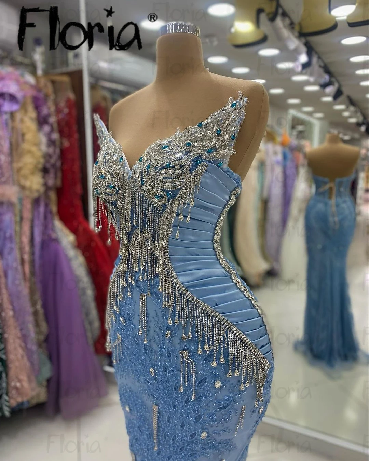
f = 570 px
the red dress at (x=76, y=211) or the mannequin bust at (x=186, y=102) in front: The mannequin bust.
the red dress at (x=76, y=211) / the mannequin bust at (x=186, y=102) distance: 1.1 metres.
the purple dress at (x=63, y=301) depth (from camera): 2.2 metres.
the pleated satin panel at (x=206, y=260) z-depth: 1.4 metres.
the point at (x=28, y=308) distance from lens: 2.2 metres.
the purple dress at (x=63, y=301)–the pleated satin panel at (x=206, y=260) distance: 1.0 metres.
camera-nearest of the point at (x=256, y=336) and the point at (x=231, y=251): The point at (x=256, y=336).
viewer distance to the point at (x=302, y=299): 2.3 metres.
